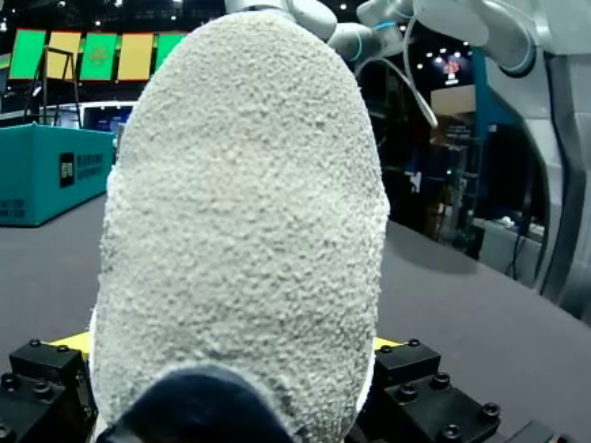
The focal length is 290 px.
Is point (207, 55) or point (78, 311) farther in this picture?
point (78, 311)

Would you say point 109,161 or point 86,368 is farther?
point 109,161

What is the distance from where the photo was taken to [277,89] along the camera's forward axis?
49 millimetres

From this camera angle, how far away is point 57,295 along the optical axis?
0.15m

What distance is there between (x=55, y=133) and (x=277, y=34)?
0.42m

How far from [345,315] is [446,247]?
0.46 m

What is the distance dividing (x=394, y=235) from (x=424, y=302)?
0.820ft

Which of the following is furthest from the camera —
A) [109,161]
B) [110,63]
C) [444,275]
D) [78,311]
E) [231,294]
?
[110,63]

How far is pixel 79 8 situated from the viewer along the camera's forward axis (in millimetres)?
3208

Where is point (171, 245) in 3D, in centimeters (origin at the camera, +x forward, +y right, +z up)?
(4.4, -2.0, -0.4)

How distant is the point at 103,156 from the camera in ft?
1.67

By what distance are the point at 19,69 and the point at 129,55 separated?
2.26 metres

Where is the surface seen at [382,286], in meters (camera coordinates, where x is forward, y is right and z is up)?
(0.255, 0.082, -0.058)

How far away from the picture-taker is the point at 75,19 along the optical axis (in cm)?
333.2

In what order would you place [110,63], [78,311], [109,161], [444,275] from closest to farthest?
[78,311] < [444,275] < [109,161] < [110,63]

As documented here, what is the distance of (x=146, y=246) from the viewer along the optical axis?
4.4 centimetres

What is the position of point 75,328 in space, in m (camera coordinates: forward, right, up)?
(0.122, -0.124, -0.063)

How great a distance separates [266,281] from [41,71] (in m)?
3.16

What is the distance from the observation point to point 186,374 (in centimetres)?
4.1

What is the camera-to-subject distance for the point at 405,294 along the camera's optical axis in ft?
0.79

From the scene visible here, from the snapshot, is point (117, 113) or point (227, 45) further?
point (117, 113)

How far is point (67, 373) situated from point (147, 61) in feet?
19.62

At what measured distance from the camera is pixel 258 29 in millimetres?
49
